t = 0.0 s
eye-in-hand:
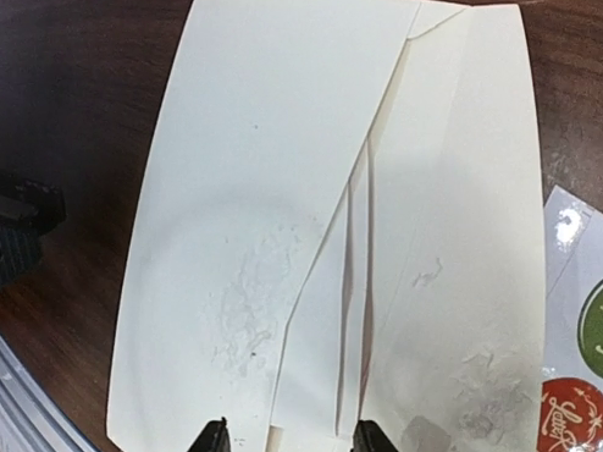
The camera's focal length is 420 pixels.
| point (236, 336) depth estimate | 13.8 cm |
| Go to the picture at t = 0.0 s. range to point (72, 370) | 19.7 cm |
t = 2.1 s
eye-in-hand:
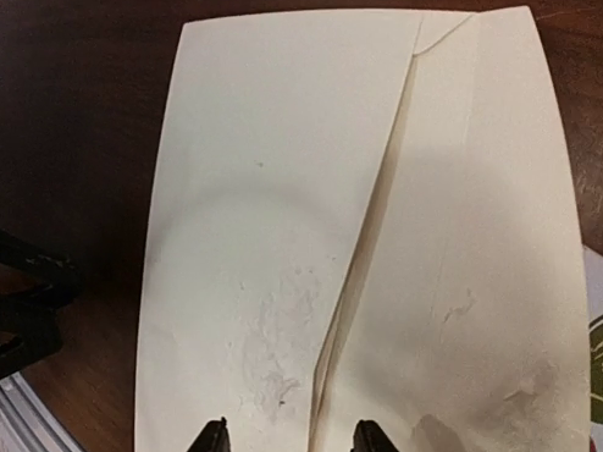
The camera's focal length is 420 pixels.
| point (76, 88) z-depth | 18.6 cm |
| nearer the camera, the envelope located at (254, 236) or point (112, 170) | the envelope located at (254, 236) |
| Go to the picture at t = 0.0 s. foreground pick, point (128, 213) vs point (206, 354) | point (206, 354) |
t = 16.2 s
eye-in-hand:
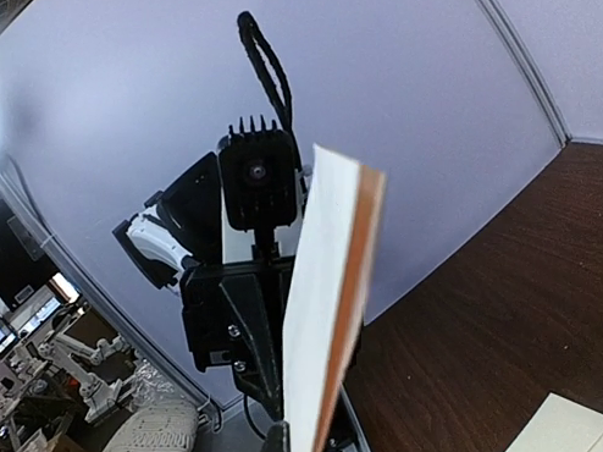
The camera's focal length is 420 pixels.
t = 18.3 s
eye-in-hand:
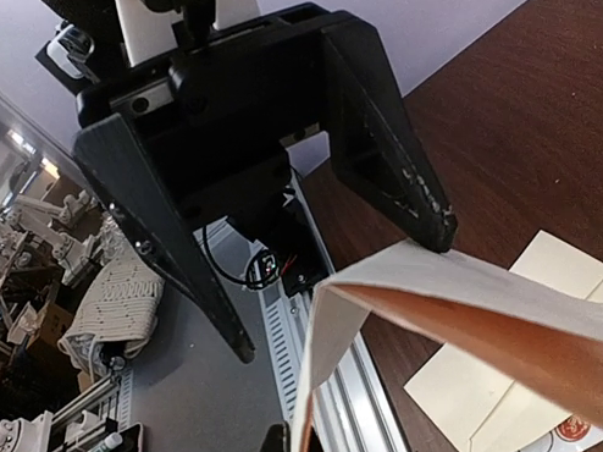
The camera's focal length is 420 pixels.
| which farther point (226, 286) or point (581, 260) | point (226, 286) |
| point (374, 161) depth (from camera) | 14.9 cm |
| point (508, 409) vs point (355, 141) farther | point (508, 409) |
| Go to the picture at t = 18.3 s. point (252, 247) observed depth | 72.9 cm |
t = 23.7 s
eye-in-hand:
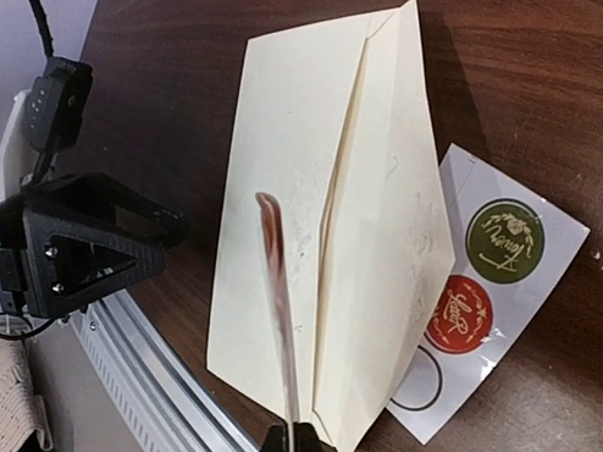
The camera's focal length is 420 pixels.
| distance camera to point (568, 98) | 13.0 cm |
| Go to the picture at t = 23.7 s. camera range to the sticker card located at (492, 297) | 14.9 cm |
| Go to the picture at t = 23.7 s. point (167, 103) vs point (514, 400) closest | point (514, 400) |
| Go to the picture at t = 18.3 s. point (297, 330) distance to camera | 53.6 cm |
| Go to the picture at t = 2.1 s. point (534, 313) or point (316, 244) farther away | point (316, 244) |
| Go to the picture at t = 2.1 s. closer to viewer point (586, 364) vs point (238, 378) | point (586, 364) |
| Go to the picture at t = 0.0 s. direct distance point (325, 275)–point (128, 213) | 9.6 cm |
